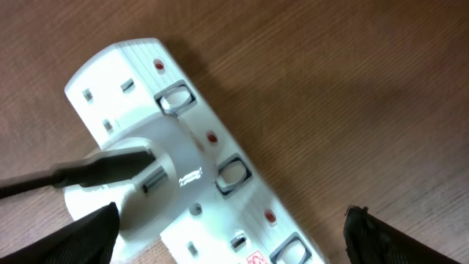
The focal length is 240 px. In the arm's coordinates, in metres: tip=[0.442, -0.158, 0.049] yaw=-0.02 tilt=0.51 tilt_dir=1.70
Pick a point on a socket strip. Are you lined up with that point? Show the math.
Socket strip: pixel (237, 227)
Going straight down, the gripper lands at: (237, 200)
Error right in the image ~ 0.000 m
Error up in the image ~ -0.015 m
Image right, in the arm's axes = (cos(yaw), sin(yaw)) = (cos(-0.02), sin(-0.02)) = (1.000, -0.020)
Image up, in the arm's axes = (-sin(yaw), cos(yaw)) = (0.020, 1.000)
Move = error right * image right + error up * image up = 0.000 * (1.000, -0.020) + (-0.015) * (0.020, 1.000) = (0.000, -0.015) m
Goal = tip + move = (0.442, -0.158) + (0.000, -0.015) = (0.442, -0.173) m
Distance to move = sqrt(0.000**2 + (-0.015)**2) = 0.015 m
Lined up (within 0.02 m)? 0.015 < 0.02, so yes
